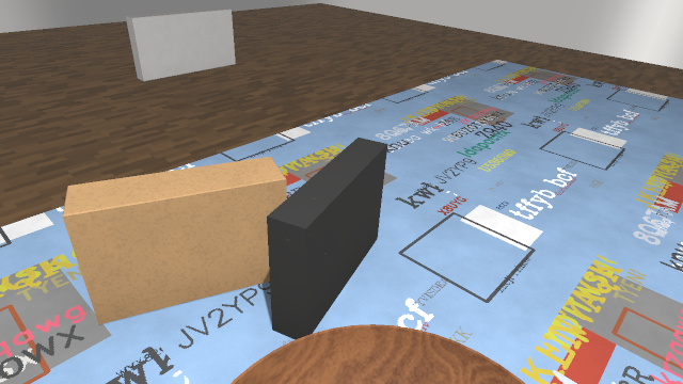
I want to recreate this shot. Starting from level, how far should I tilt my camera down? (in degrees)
~31 deg.
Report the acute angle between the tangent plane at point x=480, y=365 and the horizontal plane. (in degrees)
~73 deg.
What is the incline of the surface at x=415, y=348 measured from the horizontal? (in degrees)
~65 deg.
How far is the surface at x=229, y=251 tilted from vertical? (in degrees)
~0 deg.
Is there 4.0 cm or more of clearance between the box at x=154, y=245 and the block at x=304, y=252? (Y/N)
N.
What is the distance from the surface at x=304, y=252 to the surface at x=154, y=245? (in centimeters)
~11.1 cm.
